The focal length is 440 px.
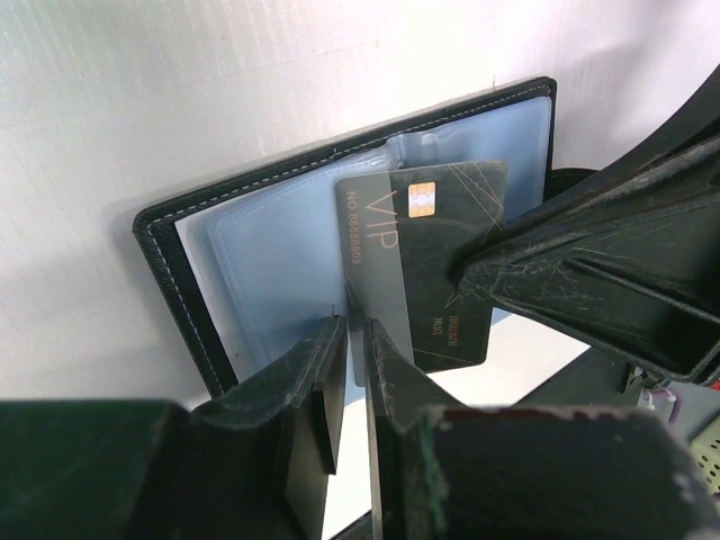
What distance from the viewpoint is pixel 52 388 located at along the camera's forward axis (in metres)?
0.116

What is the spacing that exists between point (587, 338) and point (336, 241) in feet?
0.296

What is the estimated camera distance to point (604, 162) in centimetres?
21.8

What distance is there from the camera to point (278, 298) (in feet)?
0.445

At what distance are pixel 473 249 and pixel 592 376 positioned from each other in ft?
0.774

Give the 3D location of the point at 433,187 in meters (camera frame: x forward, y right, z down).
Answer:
(0.138, 0.022, -0.027)

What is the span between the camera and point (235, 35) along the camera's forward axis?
10.6cm

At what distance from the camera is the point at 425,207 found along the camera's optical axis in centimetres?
14.1

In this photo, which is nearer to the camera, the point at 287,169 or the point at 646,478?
the point at 646,478

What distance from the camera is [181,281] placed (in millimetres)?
118

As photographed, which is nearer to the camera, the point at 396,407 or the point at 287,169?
the point at 396,407

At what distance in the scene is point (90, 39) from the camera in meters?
0.091

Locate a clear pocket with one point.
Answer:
(281, 264)

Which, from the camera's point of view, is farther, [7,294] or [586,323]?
[586,323]

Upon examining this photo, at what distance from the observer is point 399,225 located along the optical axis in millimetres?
142

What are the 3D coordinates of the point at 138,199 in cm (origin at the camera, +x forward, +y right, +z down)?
(10.9, -5.6, -1.9)

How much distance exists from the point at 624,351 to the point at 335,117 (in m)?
0.120
